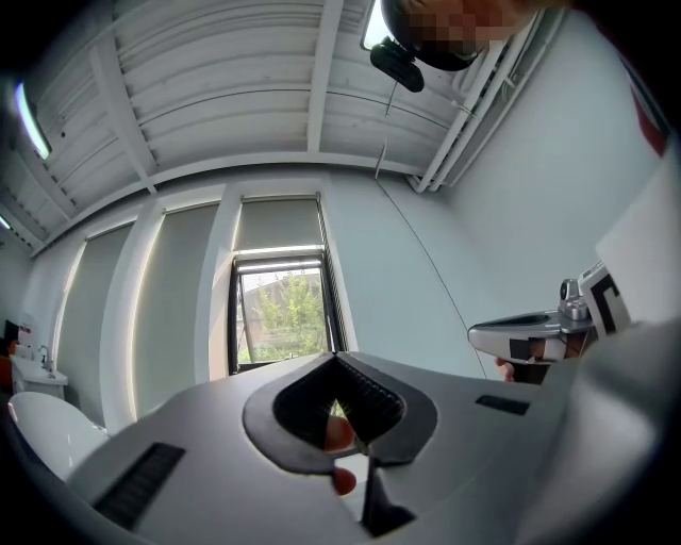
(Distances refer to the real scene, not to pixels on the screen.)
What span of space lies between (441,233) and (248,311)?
6.088ft

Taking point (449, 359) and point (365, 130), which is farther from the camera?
point (365, 130)

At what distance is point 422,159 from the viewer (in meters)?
1.525

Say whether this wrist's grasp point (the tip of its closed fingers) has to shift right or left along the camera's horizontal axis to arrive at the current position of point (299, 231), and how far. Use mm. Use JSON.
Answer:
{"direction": "left", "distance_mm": 336}

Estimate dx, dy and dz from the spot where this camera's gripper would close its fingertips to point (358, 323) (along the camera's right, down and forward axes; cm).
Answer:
(9.5, 21.7, 72.7)

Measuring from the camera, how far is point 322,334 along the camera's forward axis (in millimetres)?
1316

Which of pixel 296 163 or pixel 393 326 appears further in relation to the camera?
pixel 296 163

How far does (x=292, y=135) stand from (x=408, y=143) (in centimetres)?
117.7

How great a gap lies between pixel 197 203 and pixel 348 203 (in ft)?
4.765

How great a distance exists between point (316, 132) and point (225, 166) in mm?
853

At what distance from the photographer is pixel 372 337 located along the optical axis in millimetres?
816

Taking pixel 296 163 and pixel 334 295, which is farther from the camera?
pixel 296 163

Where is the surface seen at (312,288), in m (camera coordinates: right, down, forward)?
(-0.226, 0.139, 1.348)

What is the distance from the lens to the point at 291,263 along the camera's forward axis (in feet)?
4.061

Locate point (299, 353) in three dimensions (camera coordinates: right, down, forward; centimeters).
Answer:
(-33.1, 68.6, 125.3)

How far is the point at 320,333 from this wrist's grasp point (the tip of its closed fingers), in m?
1.301

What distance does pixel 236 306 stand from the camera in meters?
1.013

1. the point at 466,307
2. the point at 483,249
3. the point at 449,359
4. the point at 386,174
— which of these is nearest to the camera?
the point at 449,359

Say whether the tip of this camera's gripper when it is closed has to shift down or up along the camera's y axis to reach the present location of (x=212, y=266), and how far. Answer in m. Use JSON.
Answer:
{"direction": "up", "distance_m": 0.089}

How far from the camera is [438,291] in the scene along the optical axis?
1.050m

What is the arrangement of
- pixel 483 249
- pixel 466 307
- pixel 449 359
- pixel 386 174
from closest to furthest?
1. pixel 449 359
2. pixel 466 307
3. pixel 483 249
4. pixel 386 174

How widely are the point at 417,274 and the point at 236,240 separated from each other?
140.8cm

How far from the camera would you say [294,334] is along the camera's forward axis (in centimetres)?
126.4

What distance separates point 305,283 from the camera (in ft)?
4.403

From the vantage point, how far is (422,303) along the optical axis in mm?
973

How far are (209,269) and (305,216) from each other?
2.932ft

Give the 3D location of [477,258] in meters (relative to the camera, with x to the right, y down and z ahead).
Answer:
(1.401, -0.147, 1.334)
